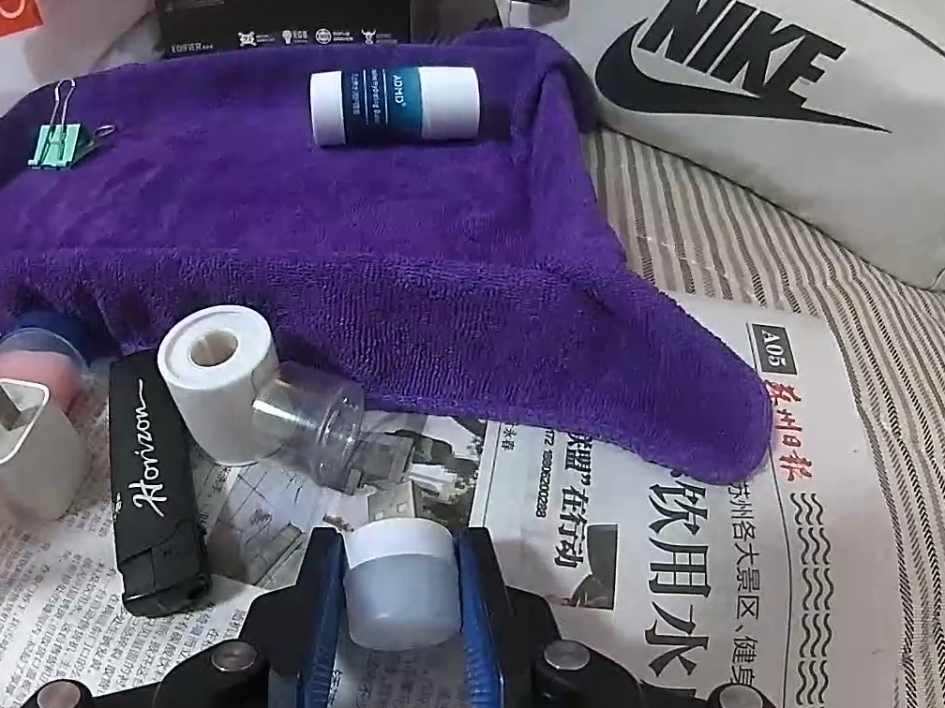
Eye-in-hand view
### Give your best guess for how wide the white roll at (218, 357) is.
2.4 centimeters

### How far back from the lens is the white cap at (447, 90)?
22.7 centimeters

### Where along the depth axis is the white roll at (218, 357), counting from the camera?
13.9 centimeters

### Can you estimate how long the white roll at (218, 357) is?
4.0 centimeters

### Kindly provide the distance between the white cap at (447, 90) and the white roll at (218, 357).
16.8 centimeters

